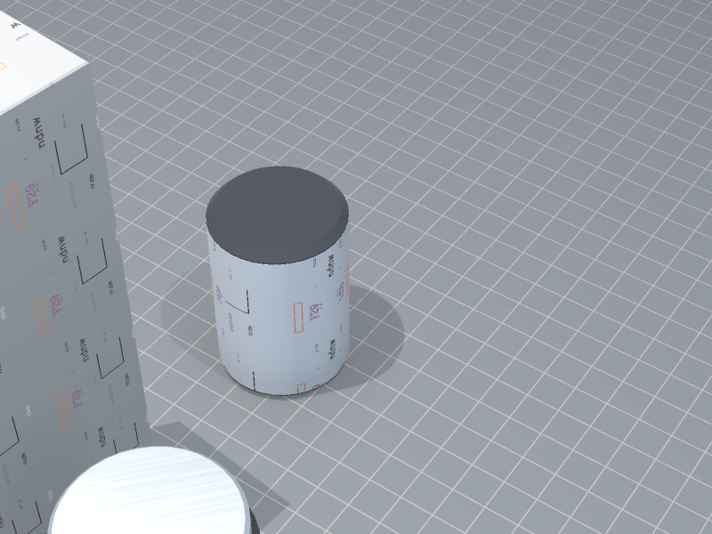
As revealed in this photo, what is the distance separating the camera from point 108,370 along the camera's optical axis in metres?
0.613

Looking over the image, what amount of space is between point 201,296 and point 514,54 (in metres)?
0.318

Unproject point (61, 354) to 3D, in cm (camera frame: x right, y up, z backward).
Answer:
(-12.5, -3.7, -58.1)

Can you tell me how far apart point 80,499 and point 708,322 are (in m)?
0.404

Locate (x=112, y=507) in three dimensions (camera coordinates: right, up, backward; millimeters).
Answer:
(-98, -97, -553)

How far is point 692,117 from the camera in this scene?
0.934 metres

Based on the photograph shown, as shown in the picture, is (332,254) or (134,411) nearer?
(134,411)

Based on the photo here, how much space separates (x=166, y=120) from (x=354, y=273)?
19.5cm

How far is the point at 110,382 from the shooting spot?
0.619 meters

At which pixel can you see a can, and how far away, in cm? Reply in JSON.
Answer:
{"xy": [280, 279], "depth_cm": 68.8}

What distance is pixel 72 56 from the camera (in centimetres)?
51.2

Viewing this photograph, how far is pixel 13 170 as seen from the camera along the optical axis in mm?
506

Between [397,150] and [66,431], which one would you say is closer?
[66,431]

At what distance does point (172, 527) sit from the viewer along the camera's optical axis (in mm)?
546

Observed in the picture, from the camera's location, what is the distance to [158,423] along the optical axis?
0.744 metres

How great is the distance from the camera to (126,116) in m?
0.934

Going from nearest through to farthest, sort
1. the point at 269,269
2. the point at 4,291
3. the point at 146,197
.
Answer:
the point at 4,291, the point at 269,269, the point at 146,197

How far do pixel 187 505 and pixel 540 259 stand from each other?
0.349 metres
